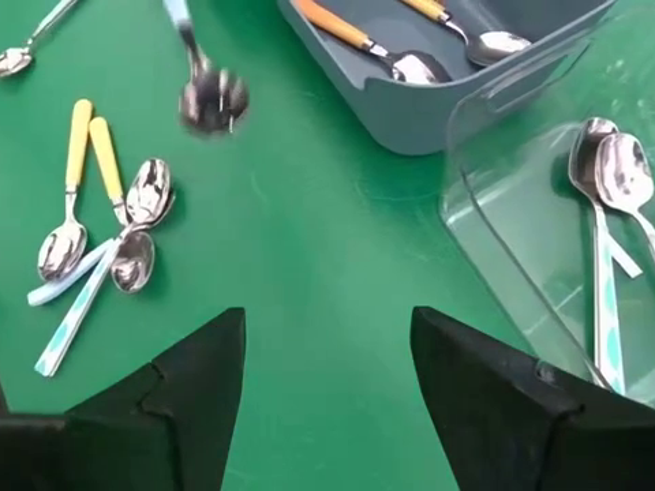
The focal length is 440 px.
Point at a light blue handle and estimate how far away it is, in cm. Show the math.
Position in the image: (66, 333)
Edge pixels: (41, 374), (121, 242)
Apparent size = sqrt((121 - 41)^2 + (374 - 242)^2) = 154 px
Actual size ≈ 12.3 cm
Distance from the camera = focal length * actual size / apparent size = 440 * 12.3 / 154 = 35.1 cm
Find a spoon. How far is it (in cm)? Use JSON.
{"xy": [627, 186], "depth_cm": 31.4}
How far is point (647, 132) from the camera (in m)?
0.337
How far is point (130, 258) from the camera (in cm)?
36.6
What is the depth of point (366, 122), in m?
0.353
